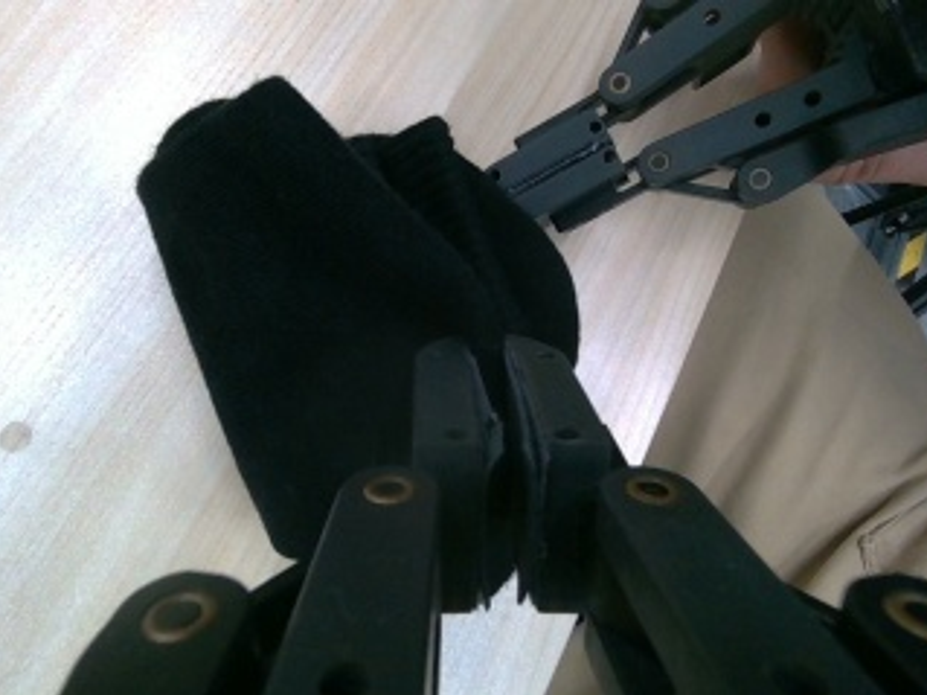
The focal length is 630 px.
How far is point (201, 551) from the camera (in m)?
0.146
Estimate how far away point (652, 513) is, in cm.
6.6
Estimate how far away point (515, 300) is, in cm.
14.7
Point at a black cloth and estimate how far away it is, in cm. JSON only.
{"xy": [350, 248], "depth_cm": 12.0}
